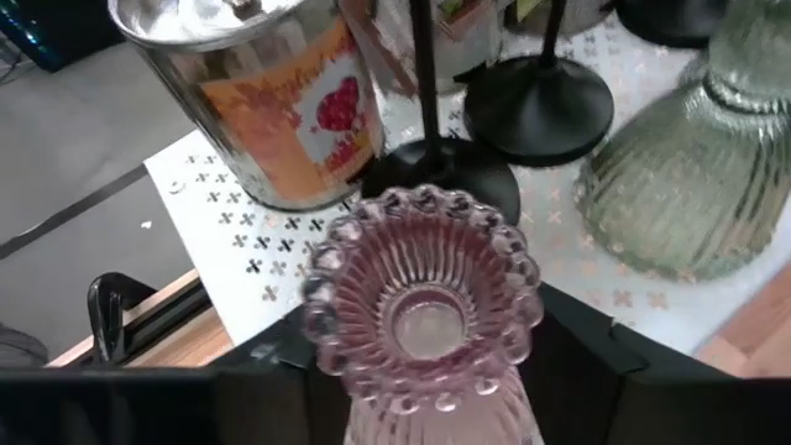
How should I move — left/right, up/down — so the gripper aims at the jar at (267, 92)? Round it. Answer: 5 cm to the left; 5 cm up.
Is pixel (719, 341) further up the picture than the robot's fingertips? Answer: No.
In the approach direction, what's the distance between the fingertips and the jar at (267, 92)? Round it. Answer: 4 cm.
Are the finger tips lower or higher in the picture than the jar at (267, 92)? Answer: Lower.
